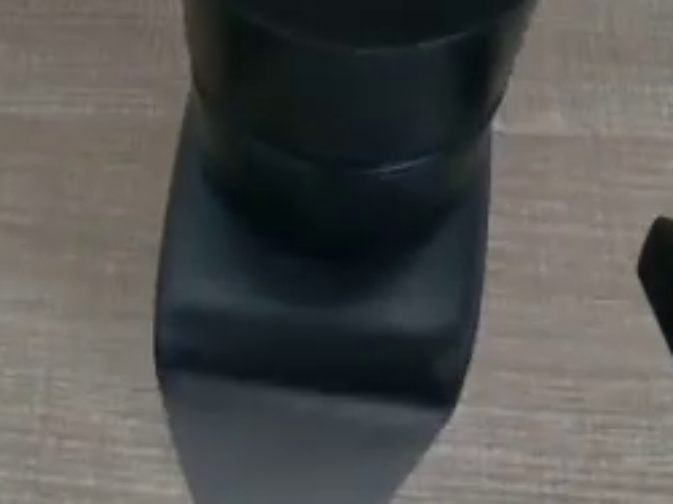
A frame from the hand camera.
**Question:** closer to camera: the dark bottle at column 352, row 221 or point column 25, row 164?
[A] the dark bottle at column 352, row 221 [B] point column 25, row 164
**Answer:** [A]

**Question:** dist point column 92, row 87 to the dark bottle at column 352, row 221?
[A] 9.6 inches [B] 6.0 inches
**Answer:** [B]

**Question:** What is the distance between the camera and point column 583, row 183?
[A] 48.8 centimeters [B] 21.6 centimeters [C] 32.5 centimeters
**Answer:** [B]

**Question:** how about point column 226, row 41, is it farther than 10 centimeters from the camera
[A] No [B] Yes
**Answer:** [A]

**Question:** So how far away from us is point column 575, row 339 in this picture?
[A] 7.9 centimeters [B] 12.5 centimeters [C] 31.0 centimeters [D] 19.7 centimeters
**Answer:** [D]

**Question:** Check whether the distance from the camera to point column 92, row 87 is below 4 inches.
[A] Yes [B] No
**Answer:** [B]

